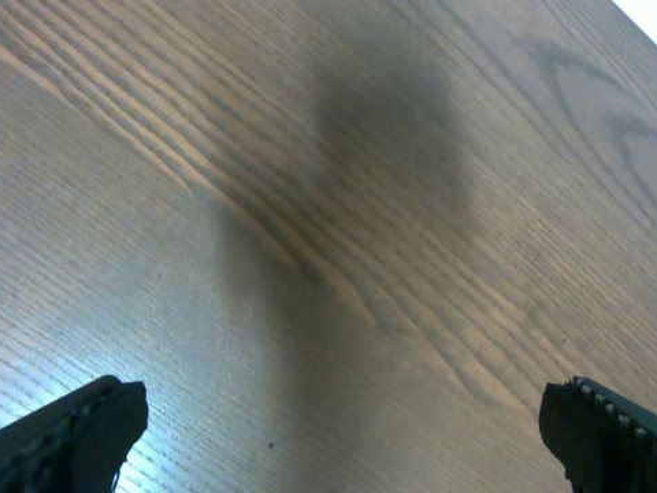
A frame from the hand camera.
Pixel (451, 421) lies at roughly 11.1 inches from the camera.
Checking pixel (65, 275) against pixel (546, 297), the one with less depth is pixel (65, 275).
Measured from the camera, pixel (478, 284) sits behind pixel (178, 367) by 2.2 inches.
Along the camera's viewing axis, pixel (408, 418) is 10.8 inches out.
